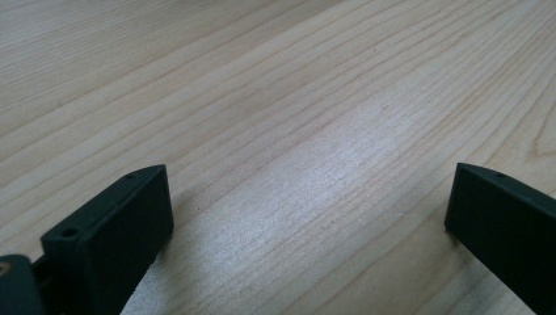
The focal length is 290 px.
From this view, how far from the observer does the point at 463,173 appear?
91 mm

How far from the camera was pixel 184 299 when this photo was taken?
0.119 m

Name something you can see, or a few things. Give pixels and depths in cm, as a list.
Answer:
- counter [315,131]: 15.7 cm

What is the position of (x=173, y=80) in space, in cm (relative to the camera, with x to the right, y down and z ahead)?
(-6.4, -4.7, 17.4)

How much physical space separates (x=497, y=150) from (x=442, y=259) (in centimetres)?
7.1

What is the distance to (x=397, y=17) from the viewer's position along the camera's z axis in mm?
200

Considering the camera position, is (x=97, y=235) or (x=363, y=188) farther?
(x=363, y=188)

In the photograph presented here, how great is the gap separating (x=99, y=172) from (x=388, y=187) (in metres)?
0.148

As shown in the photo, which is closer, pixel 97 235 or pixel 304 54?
pixel 97 235

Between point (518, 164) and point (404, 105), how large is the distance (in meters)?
0.065

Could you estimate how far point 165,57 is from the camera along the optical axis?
183 millimetres

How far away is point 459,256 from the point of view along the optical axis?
127 millimetres

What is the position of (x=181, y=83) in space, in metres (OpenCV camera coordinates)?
(-0.059, -0.045, 0.173)

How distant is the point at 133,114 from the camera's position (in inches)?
6.39

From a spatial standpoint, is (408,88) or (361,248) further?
(408,88)

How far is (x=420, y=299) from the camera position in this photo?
11.9 cm

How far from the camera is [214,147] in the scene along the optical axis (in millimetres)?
153

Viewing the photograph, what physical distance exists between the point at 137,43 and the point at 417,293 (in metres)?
0.214
